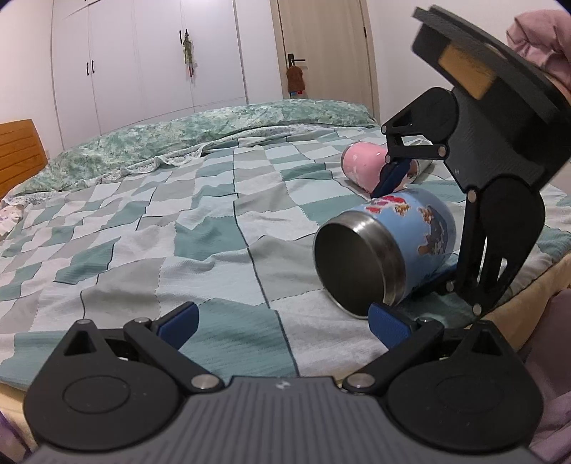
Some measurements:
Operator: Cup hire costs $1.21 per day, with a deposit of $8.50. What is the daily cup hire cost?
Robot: The daily cup hire cost is $1.21.
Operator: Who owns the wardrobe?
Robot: The photo can't show who owns the wardrobe.
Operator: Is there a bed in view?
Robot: Yes, there is.
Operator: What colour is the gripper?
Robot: Mostly black
Operator: The surface at <418, 342> from the blue cartoon-printed steel cup @ <400, 243>, distance? I need it in cm.
Robot: Estimated: 9 cm.
Operator: Determine the distance from the spot @ <186, 139> to the surface at <418, 113>. I need it in cm.
Robot: roughly 94 cm
Operator: For this image, determine the depth of the blue cartoon-printed steel cup @ <400, 243>. I need it in cm.
Robot: 16 cm, roughly.
Operator: Could you estimate how much farther the spot @ <186, 139> is from the camera than the pink cup @ <364, 166>? I need it in cm.
Robot: Looks like 53 cm.
